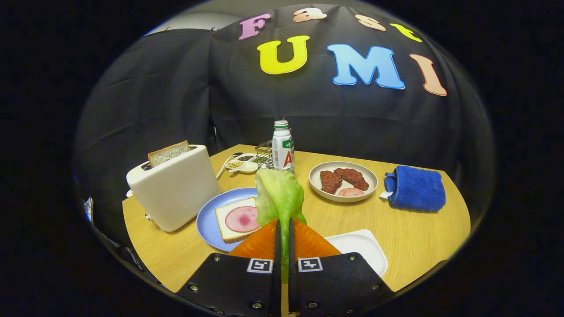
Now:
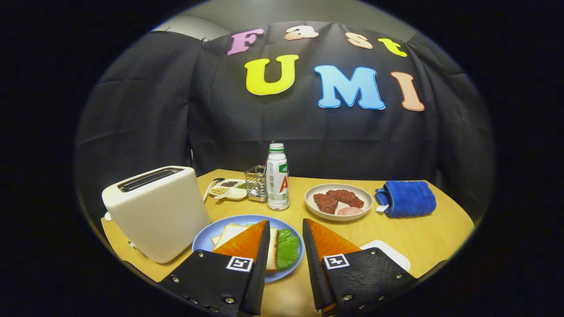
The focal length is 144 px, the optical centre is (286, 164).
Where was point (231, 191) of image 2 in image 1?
[245, 165]
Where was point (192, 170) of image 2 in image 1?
[204, 147]
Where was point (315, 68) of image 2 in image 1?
[328, 47]
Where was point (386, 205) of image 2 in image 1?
[390, 192]
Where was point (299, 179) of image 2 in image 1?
[312, 154]
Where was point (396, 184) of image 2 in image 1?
[407, 170]
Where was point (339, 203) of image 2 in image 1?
[343, 182]
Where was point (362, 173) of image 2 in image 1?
[379, 154]
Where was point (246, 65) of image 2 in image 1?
[258, 47]
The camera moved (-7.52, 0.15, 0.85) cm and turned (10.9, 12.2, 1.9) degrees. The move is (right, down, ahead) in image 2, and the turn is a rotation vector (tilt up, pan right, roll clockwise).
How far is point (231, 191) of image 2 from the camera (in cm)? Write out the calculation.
In image 1: (245, 165)
Lens distortion: too large to triangulate
Depth by eye ≈ 48.7 cm
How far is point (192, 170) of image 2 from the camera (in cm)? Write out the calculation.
In image 1: (204, 147)
Lens distortion: too large to triangulate
Depth by eye ≈ 24.9 cm
